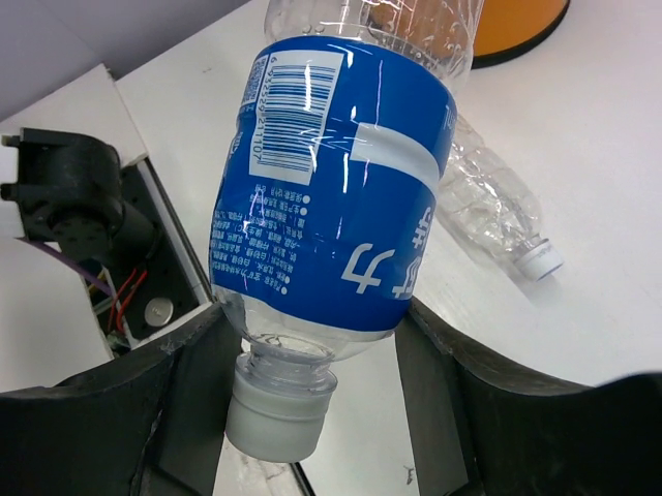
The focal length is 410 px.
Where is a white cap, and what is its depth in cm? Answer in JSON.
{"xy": [543, 258], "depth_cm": 31.9}
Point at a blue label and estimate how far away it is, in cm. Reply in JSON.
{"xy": [341, 145], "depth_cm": 10.3}
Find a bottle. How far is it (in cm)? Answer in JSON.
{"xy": [486, 204], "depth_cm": 37.4}
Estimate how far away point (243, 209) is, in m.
0.11
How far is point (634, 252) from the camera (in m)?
0.34
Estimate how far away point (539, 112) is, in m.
0.40
